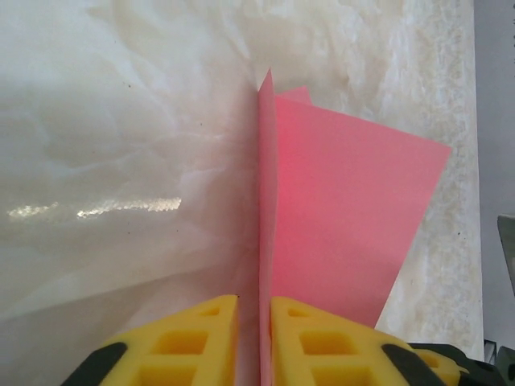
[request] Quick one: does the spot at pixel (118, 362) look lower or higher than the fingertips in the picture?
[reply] lower
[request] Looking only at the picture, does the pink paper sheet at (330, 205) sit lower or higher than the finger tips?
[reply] higher
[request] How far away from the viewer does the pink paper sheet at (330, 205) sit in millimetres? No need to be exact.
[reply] roughly 148 millimeters
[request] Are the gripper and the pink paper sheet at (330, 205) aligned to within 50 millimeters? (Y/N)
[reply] Y
